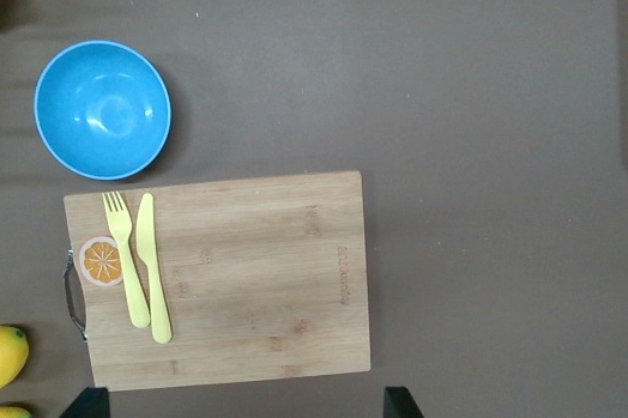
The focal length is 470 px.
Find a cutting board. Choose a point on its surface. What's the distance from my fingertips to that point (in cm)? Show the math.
Where the fingertips would meet: pixel (247, 397), depth ≈ 16.4 cm
Cutting board: pixel (264, 255), depth ≈ 52.4 cm
Ahead = object depth - fingertip depth = 52.4 - 16.4 = 36.0 cm
Right of the fingertips ≈ -0.4 cm
Down from the fingertips ≈ -2.4 cm
Straight-line distance = √(ahead² + right² + down²) = √(36.0² + (-0.4)² + (-2.4)²) = 36.1 cm
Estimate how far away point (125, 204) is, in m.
0.511
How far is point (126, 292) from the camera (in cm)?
52.6
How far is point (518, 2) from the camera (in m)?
0.496
